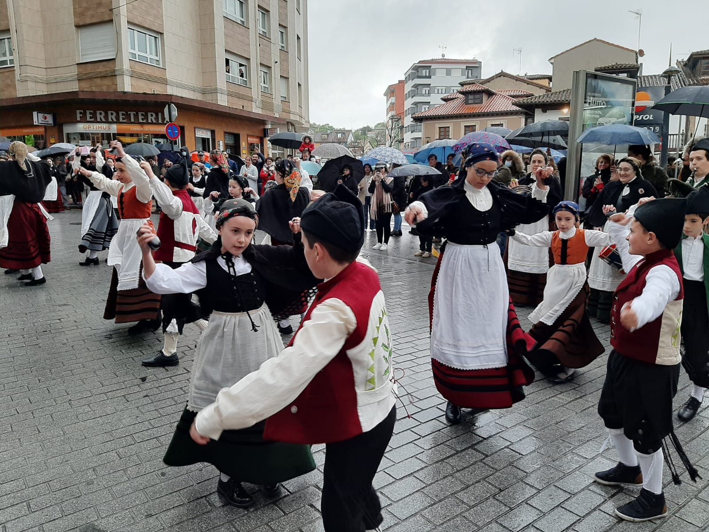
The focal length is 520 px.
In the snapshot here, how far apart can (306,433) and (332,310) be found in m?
0.52

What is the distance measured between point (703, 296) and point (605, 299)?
9.23 ft

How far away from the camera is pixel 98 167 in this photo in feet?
27.0

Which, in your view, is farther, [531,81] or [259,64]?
[531,81]

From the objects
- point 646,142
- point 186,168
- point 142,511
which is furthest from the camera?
point 646,142

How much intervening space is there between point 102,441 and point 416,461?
2379 millimetres

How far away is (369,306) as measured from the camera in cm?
216

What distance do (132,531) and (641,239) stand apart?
3.36 m

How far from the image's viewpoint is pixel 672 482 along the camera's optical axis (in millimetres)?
3443

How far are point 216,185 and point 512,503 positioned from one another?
297 inches

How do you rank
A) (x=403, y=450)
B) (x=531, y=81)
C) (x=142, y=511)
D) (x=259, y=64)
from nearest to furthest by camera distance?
(x=142, y=511) < (x=403, y=450) < (x=259, y=64) < (x=531, y=81)

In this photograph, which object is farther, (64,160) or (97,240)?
(64,160)

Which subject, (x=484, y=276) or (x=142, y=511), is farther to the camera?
(x=484, y=276)

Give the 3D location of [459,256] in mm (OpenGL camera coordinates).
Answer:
(852, 81, -4230)

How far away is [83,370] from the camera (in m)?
5.37

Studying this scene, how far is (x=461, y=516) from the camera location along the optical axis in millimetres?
3111

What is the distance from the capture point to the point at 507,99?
2029 inches

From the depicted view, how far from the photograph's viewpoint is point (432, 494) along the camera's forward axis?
3326 millimetres

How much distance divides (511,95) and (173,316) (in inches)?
2185

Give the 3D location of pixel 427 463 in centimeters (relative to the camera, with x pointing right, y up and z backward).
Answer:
(51, -140, -367)

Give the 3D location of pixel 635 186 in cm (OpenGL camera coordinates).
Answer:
(337, 95, -624)

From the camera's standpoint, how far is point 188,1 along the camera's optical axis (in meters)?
27.3

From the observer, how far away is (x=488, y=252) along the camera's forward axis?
13.8ft
